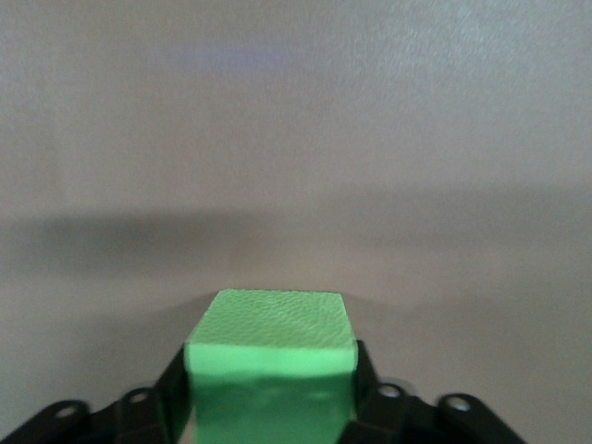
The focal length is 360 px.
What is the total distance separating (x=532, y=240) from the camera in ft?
0.568

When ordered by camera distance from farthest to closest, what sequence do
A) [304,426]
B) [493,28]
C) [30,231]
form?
[30,231] > [493,28] > [304,426]

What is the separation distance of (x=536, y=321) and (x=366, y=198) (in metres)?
0.112

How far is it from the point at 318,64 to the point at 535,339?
177mm

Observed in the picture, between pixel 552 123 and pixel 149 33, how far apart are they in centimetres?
18.5

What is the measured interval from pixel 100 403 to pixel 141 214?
11.3 cm

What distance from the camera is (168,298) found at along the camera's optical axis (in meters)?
0.181

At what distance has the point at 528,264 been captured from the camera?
0.578ft

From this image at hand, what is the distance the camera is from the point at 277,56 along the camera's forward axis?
0.154 m

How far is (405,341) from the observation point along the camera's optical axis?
0.612 ft

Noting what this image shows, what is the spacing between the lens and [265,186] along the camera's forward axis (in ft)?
0.546

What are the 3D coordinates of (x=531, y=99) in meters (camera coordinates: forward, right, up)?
(0.160, 0.105, 0.056)

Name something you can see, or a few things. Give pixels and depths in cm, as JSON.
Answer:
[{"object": "green block", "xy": [270, 362], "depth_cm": 12.6}]

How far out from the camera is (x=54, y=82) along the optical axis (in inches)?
6.20

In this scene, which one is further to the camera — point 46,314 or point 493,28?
point 46,314

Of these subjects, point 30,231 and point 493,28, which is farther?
point 30,231

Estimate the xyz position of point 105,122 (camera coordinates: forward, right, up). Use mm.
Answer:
(161, -87, 46)

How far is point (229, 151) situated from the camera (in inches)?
6.41
